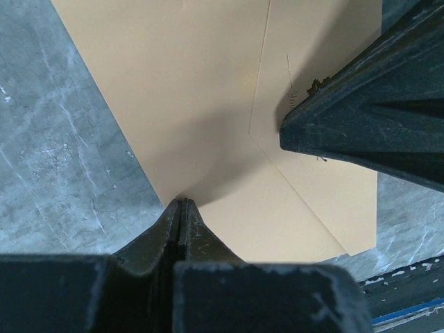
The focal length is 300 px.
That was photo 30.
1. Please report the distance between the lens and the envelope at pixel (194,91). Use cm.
11.9 cm
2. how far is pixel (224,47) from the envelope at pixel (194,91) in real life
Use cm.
2.0 cm
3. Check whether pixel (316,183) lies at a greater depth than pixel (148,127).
yes
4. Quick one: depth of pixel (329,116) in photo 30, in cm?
11.1 cm
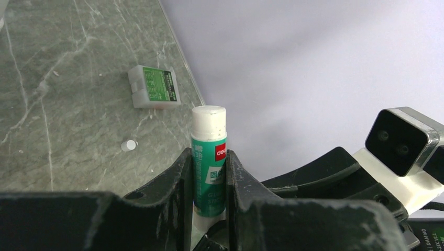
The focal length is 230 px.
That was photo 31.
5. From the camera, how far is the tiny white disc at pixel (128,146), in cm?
43.7 cm
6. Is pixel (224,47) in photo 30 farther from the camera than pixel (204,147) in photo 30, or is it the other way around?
pixel (204,147) in photo 30
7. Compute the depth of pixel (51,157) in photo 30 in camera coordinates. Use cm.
12.2 cm
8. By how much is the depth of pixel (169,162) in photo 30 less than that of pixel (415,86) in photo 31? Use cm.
33.9 cm
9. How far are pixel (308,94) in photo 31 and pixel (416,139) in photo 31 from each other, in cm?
44.5 cm
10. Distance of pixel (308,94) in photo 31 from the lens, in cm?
58.2 cm
